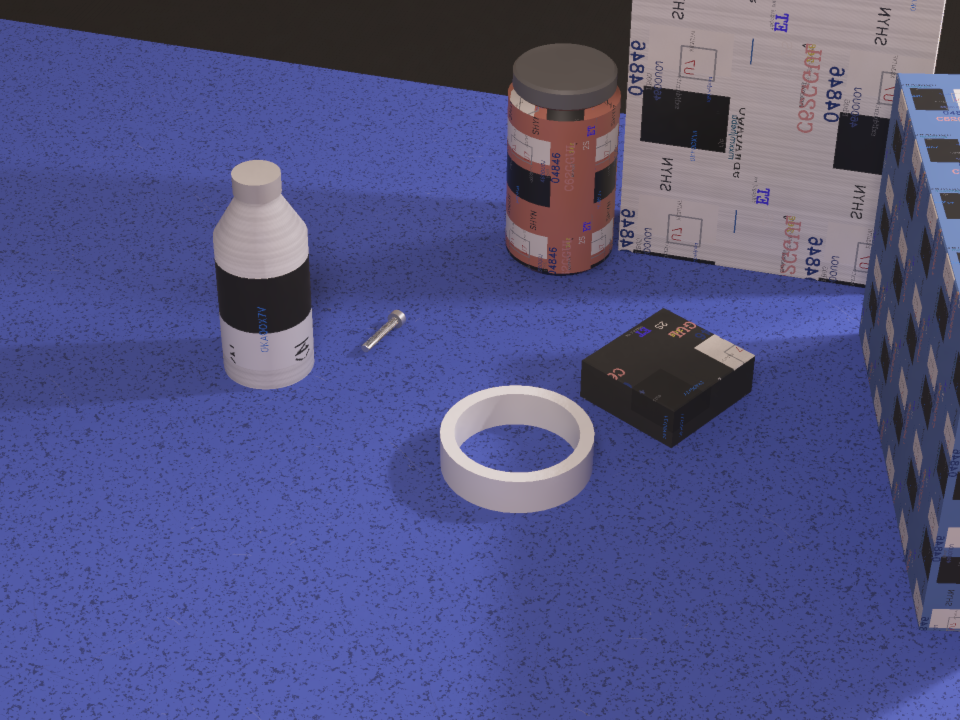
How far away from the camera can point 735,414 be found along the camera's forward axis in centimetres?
126.4

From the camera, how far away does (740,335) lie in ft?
4.369

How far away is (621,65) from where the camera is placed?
3228 millimetres

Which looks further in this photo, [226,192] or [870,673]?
[226,192]

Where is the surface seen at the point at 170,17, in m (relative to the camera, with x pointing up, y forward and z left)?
(0.572, 3.352, 0.517)

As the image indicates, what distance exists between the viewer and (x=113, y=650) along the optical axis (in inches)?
43.03

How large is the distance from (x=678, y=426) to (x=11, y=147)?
1.949 ft

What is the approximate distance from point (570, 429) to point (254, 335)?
0.677 ft

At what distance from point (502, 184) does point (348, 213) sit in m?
0.119

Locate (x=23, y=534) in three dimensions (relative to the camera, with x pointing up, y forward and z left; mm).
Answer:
(-102, 1168, 266)

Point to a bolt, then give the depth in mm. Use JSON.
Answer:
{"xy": [392, 323], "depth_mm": 1327}

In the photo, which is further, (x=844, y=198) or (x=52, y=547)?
(x=844, y=198)

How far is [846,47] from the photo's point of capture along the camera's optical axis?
1276mm

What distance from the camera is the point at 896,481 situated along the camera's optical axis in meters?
1.186

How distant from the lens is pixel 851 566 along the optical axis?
1.151 m

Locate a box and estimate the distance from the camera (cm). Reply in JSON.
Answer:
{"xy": [667, 377], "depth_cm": 124.4}

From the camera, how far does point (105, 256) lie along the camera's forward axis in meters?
1.402

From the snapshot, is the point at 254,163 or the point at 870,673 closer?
the point at 870,673

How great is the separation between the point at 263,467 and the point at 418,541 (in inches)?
4.59
